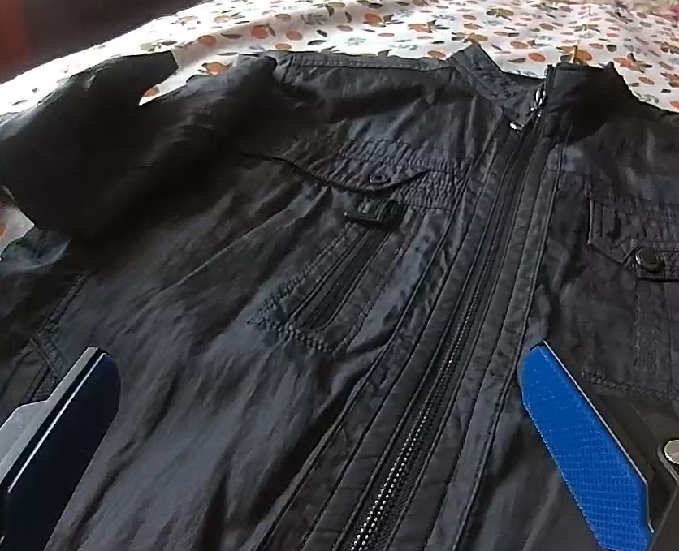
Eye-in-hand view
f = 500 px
> Answer this for the image: the spot at pixel (559, 311) closer to the camera than the spot at pixel (109, 163)?
(a) No
(b) Yes
(b)
> What's the z-distance of the spot at pixel (25, 179) from the camera?
(a) 12.6cm
(b) 24.8cm
(b)
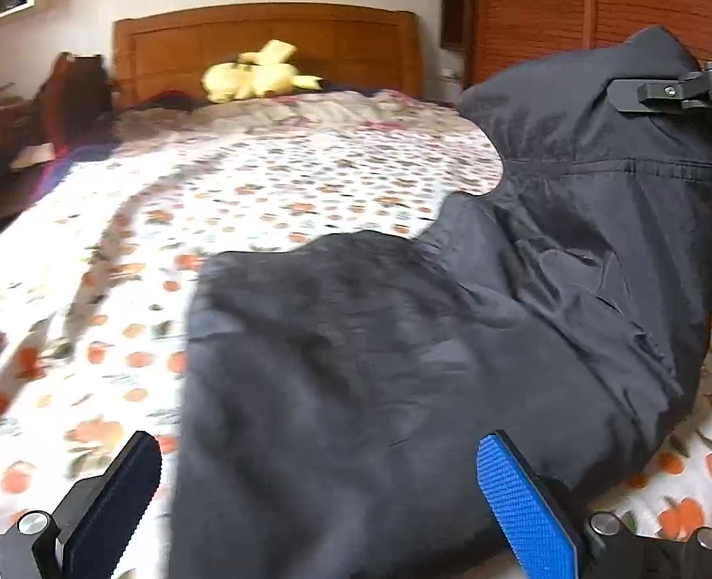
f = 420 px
> Answer this for the image: the spot at pixel (11, 291) closer to the camera than the spot at pixel (39, 389)?
(a) No
(b) Yes
(a)
> What's the z-distance of the spot at pixel (473, 31) from the camera?
(a) 158.6cm
(b) 292.7cm
(a)
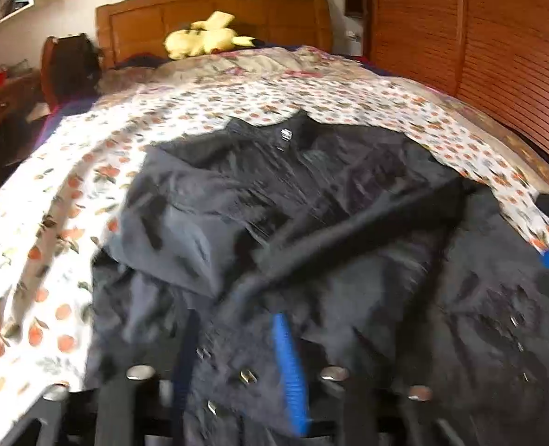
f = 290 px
> Answer this for the image: the spot at pixel (268, 158) closer to the camera than the spot at pixel (43, 214)?
(a) No
(b) Yes
(a)
> What's the z-distance of the spot at pixel (236, 135) from the camera?
(a) 116.1cm
(b) 31.8cm
(c) 75.4cm
(d) 49.0cm
(d)
